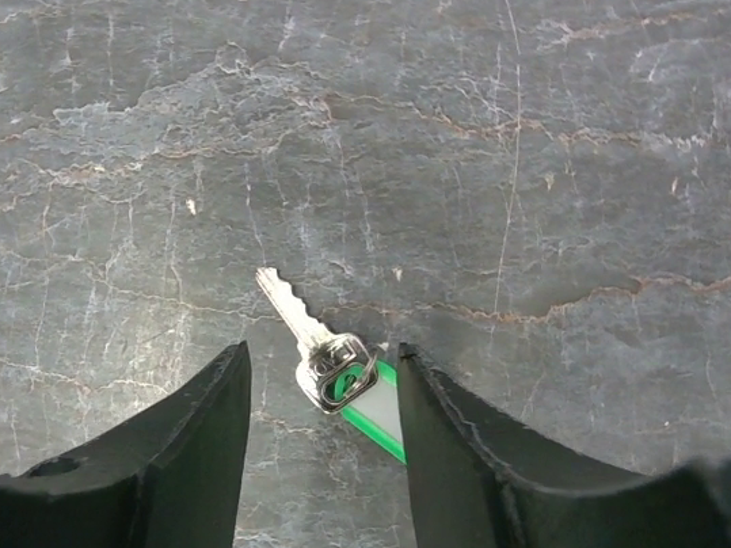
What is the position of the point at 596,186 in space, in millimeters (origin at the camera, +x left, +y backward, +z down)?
(-74, -195, -28)

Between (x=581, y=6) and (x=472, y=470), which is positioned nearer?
(x=472, y=470)

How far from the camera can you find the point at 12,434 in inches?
7.43

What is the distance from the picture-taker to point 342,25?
0.201 m

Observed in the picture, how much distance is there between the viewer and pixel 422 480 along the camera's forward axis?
0.354 ft

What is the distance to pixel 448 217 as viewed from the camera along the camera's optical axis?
194 mm

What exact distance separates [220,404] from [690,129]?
0.576ft

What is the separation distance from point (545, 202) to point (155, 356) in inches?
5.43

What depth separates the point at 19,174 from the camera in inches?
7.76

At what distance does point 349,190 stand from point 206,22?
7.7 cm

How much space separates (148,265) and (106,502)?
153 mm

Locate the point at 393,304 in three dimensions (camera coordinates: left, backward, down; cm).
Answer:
(-0.9, -19.2, 1.0)

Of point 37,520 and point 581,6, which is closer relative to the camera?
point 37,520

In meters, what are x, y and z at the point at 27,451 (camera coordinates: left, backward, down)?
(0.114, -0.188, 0.060)

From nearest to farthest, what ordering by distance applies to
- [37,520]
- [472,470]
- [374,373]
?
[37,520] → [472,470] → [374,373]

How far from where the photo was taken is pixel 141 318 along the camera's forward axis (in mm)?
192

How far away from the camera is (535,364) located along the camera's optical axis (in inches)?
7.47

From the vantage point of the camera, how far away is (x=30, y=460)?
0.188m

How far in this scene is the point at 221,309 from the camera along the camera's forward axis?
19.2 cm

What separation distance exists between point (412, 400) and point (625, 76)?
142 millimetres

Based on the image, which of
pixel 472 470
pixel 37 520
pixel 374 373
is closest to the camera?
pixel 37 520

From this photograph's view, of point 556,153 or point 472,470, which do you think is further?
point 556,153

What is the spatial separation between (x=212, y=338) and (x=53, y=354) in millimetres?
55
